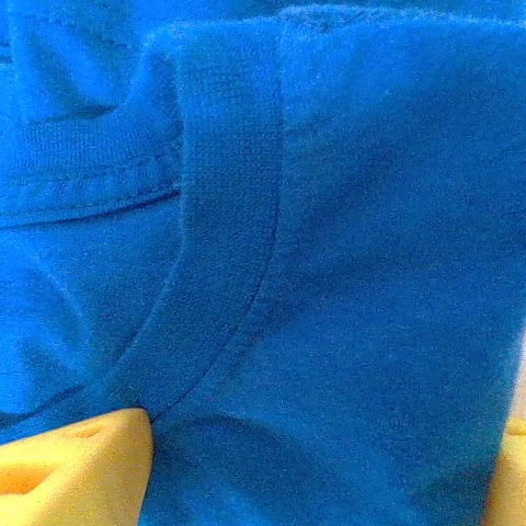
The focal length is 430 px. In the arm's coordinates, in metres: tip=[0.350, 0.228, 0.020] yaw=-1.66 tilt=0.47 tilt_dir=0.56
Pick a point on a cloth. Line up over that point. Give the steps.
Cloth: pixel (289, 252)
Spot straight below the gripper: (301, 430)
Error right in the picture: about 0.002 m
Error up in the picture: about 0.038 m
Picture right, in the arm's axes = (cos(yaw), sin(yaw)) = (cos(-1.66), sin(-1.66)) = (-0.089, -0.996)
Picture up, in the arm's axes = (-sin(yaw), cos(yaw)) = (0.996, -0.089)
Move = error right * picture right + error up * picture up = 0.002 * (-0.089, -0.996) + 0.038 * (0.996, -0.089) = (0.038, -0.005) m
New position = tip + move = (0.350, 0.228) + (0.038, -0.005) = (0.388, 0.223) m
Distance to move = sqrt(0.038^2 + (-0.005)^2) = 0.038 m
Lined up to begin with (within 0.02 m)? 0.038 >= 0.02, so no
